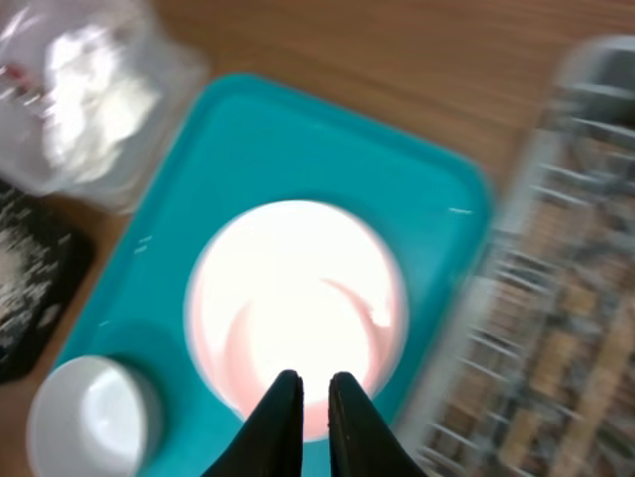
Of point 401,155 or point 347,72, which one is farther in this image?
point 347,72

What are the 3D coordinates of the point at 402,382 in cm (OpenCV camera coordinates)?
(6.8, 11.4, 34.1)

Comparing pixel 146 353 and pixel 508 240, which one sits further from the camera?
pixel 146 353

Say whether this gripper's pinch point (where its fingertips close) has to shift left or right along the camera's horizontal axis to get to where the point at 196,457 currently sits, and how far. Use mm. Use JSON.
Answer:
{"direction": "left", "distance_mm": 106}

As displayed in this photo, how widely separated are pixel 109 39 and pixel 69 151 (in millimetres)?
123

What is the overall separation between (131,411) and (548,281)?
380mm

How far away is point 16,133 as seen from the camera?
0.505 metres

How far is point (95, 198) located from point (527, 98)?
1.399 feet

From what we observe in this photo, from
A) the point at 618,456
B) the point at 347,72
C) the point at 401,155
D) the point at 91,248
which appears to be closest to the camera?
the point at 618,456

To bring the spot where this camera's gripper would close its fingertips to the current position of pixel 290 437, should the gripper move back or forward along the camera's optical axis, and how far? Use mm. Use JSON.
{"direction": "back", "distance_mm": 21}

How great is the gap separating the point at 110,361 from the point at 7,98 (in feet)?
1.217

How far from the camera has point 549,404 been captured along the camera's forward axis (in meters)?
0.304

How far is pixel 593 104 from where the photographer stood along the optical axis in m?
0.302

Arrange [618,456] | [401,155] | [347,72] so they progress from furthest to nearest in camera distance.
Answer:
[347,72] > [401,155] > [618,456]

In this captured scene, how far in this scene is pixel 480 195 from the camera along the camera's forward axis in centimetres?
34.7

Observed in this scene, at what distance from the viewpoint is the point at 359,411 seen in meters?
0.073

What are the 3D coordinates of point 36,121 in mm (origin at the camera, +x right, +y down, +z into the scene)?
(-332, -138, 499)

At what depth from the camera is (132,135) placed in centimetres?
44.5

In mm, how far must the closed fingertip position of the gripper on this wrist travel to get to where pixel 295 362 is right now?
280

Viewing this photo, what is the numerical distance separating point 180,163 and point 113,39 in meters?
0.146

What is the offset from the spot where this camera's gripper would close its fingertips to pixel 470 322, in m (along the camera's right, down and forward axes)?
(0.089, 0.014, 0.152)

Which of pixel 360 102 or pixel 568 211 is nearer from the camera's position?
pixel 568 211

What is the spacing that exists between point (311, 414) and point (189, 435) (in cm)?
12.0

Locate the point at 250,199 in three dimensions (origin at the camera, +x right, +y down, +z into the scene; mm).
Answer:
(-64, -37, 411)

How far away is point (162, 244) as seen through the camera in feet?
1.404

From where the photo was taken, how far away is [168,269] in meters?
0.421

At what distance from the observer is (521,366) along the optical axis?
12.43 inches
